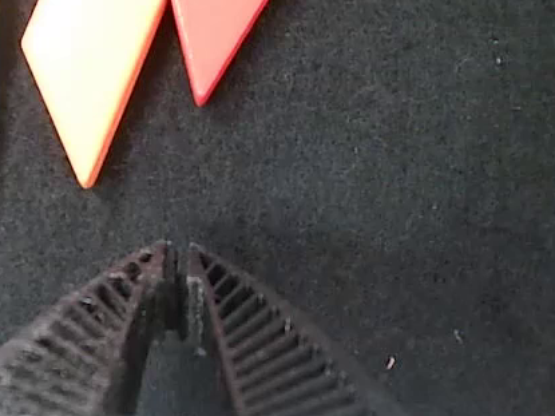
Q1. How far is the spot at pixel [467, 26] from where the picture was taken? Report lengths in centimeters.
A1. 14.2 centimeters

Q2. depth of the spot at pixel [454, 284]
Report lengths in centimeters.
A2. 14.2 centimeters

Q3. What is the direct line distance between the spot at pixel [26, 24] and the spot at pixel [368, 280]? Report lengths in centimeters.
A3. 9.5 centimeters

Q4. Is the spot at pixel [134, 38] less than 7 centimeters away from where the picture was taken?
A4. nope

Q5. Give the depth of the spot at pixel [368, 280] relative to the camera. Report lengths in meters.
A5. 0.139 meters

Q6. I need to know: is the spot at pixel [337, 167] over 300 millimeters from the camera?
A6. nope

